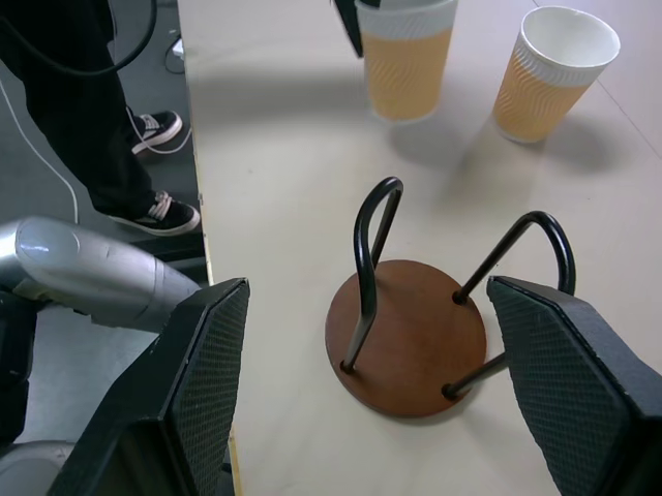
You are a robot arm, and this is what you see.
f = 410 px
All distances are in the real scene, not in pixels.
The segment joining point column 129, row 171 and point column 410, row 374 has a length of 96.6 centimeters.
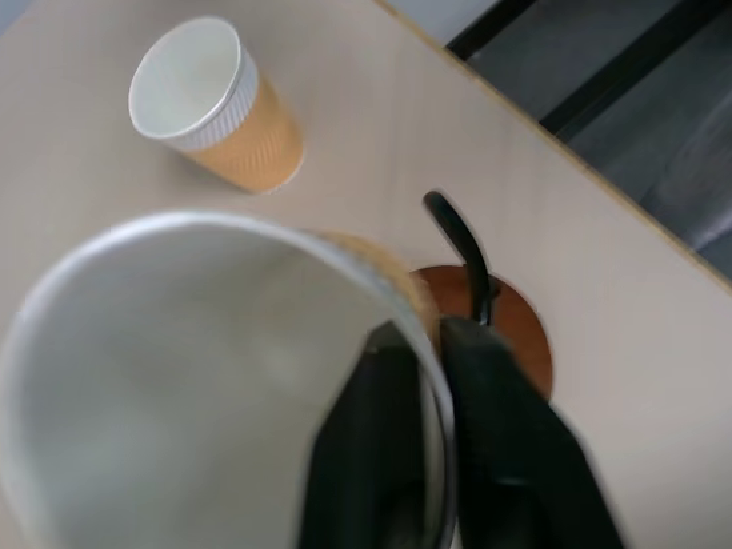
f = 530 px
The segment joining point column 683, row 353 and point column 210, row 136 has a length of 25.3 centimeters.
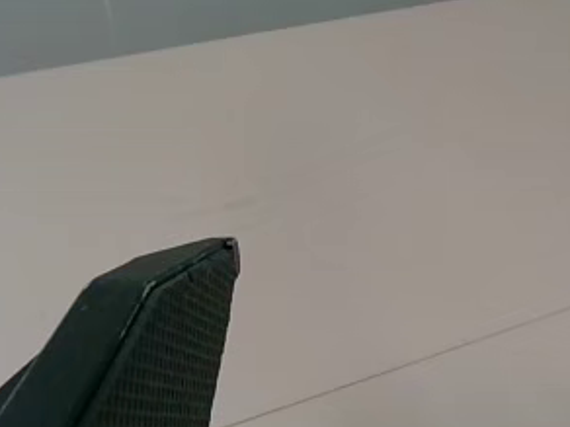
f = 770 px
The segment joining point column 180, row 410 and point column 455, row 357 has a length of 25.3 centimeters.
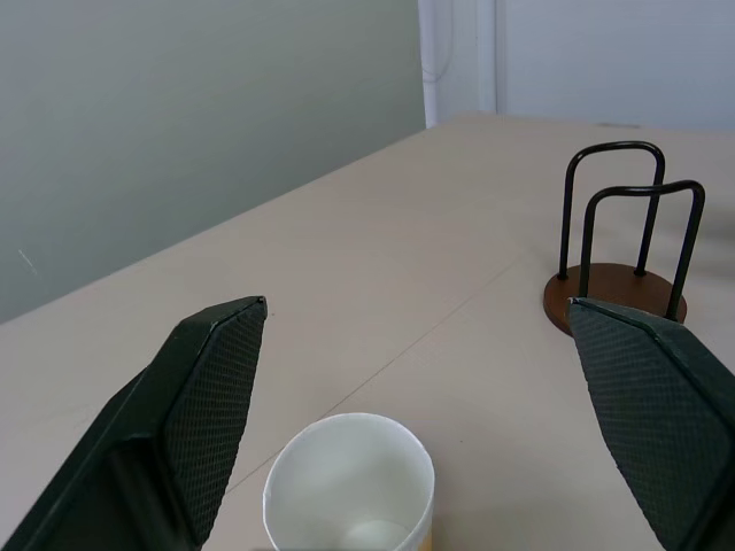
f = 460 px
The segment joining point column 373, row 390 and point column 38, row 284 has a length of 60.3 centimeters.
